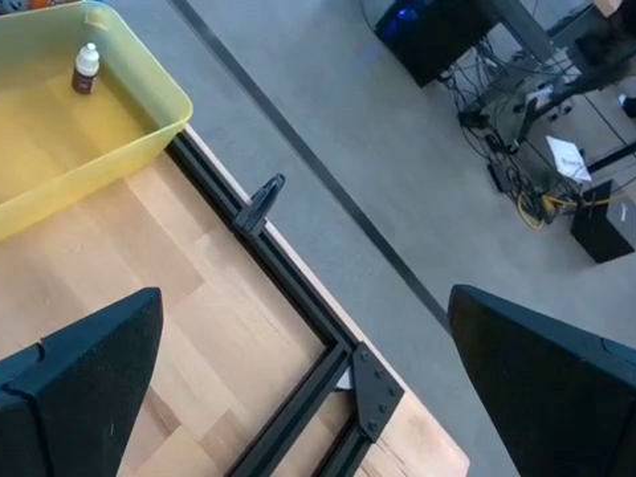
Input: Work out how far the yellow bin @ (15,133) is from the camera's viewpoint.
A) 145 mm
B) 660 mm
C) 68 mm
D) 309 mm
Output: D
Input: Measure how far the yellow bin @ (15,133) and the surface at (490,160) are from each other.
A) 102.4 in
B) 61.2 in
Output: A
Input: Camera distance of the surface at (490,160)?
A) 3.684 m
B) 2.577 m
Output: B
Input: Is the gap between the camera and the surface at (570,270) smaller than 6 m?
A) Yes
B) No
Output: A
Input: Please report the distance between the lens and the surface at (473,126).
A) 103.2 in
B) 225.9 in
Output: A
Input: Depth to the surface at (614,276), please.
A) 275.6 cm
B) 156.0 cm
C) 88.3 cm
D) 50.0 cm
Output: A
